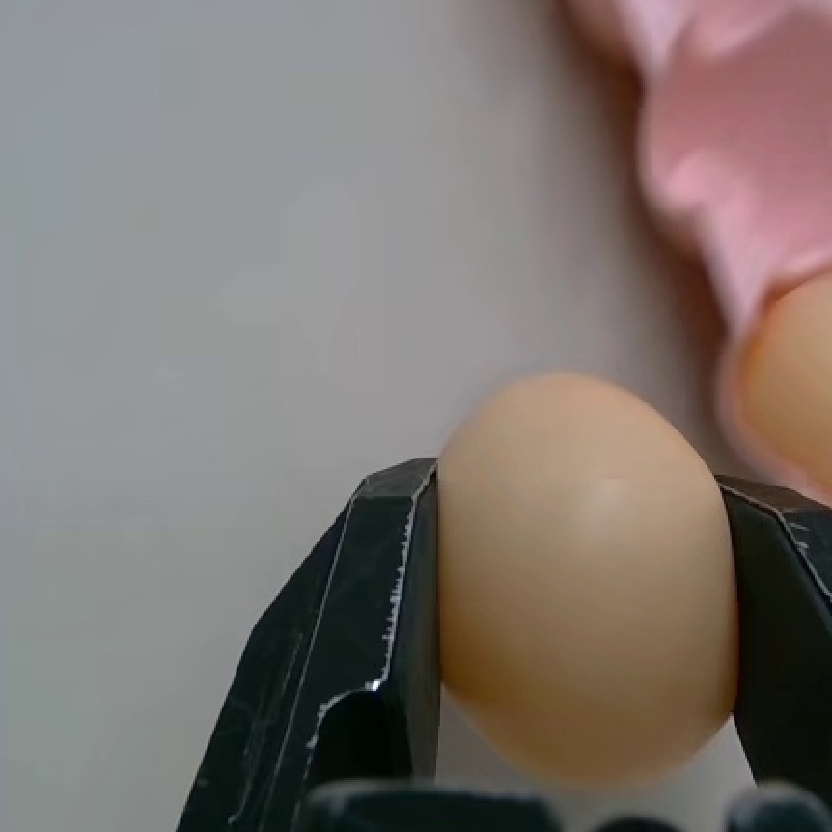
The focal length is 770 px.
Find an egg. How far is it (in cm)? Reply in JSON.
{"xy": [585, 574], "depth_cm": 7.9}
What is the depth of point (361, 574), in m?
0.069
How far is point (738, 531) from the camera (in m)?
0.085
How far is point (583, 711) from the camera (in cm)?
7.9
